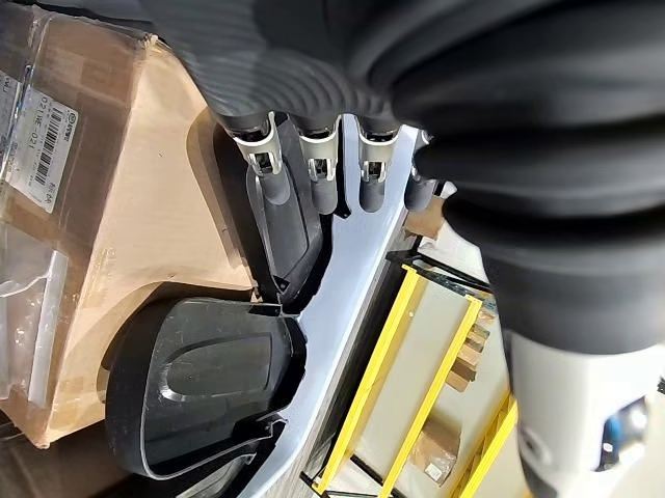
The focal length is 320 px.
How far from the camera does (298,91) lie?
0.266 ft

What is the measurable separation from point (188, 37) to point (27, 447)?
33.7 cm

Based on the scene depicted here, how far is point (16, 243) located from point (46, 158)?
6.8cm

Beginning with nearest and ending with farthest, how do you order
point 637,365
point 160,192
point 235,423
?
point 637,365
point 160,192
point 235,423

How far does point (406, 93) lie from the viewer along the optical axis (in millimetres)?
61

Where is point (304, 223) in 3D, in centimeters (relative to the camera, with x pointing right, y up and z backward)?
(-4.4, 5.4, -40.5)

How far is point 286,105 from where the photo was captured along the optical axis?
8.9 centimetres

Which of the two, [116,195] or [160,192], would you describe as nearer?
[116,195]

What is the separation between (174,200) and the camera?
25.1cm

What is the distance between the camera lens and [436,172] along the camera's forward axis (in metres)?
0.067

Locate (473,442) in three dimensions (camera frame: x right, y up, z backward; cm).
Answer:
(57.4, -75.9, -140.8)

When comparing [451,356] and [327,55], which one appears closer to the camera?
[327,55]

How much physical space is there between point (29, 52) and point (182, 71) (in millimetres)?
117

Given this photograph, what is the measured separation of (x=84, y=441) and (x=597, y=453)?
1.155 feet

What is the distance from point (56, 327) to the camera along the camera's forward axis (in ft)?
0.752

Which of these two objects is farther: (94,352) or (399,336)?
(399,336)

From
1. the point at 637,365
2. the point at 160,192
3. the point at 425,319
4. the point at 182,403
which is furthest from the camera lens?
the point at 425,319

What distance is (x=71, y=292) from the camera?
0.738 feet

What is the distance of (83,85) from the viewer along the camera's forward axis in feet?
0.705

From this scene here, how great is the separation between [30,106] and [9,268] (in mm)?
118

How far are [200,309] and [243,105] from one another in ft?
0.859

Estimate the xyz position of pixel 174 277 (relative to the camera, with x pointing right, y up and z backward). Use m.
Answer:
(-0.141, -0.009, -0.278)

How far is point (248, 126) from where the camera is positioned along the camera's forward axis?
0.345 ft
